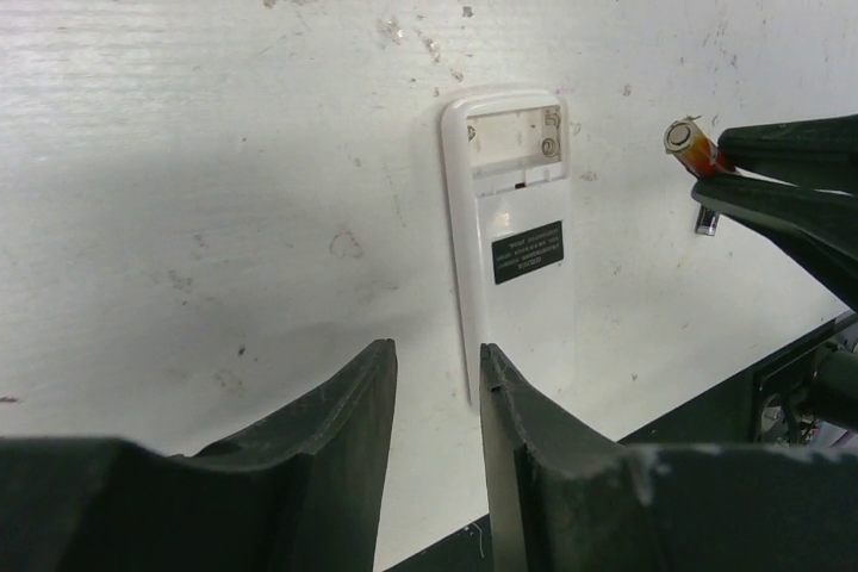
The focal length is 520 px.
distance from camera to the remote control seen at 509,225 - 20 cm.
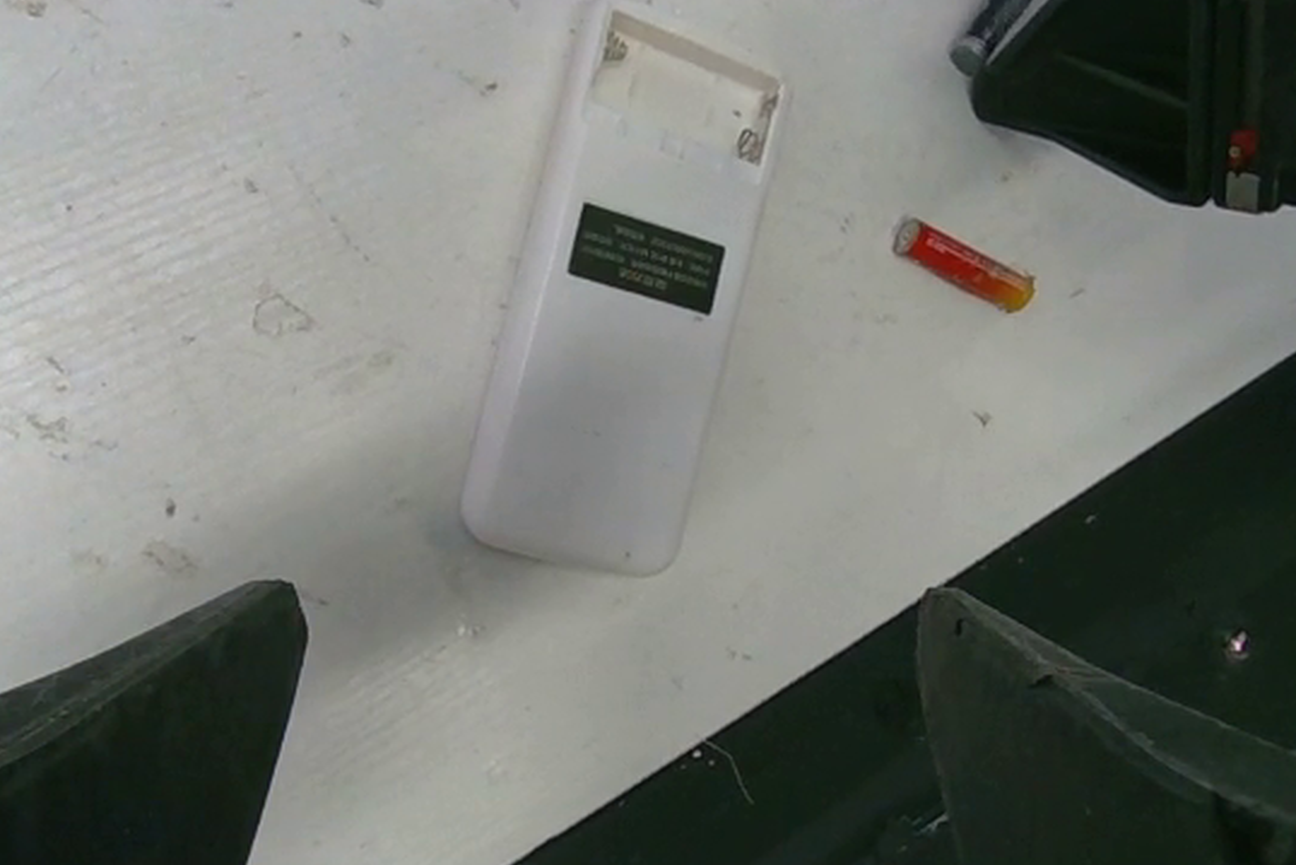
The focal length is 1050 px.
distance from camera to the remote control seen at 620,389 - 25 cm.
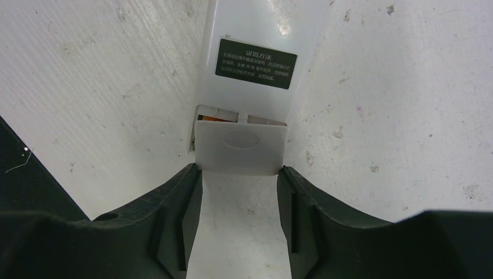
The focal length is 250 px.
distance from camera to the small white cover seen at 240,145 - 14 cm.
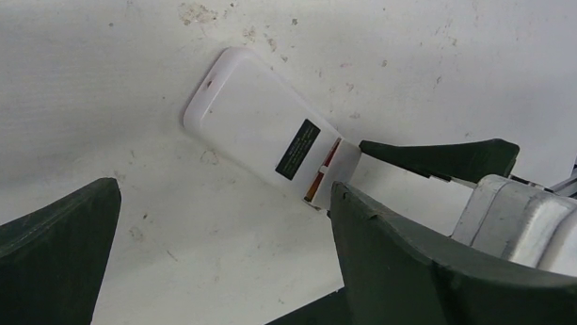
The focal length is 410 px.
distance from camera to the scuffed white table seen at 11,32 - 17 cm.
